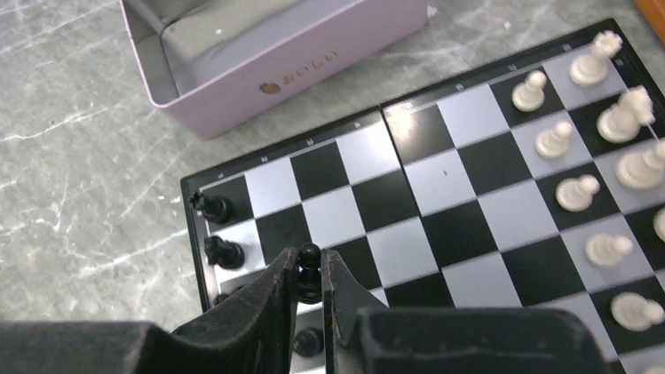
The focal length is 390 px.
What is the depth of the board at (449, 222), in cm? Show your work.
Physical span: about 26.0 cm
Endpoints: (188, 222), (652, 222)
Apparent span = 652 - 188 = 464 px
Depth = focal length * physical span / apparent span = 390 * 26.0 / 464 = 21.9 cm
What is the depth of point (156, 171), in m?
0.288
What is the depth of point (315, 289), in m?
0.141
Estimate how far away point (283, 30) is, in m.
0.290
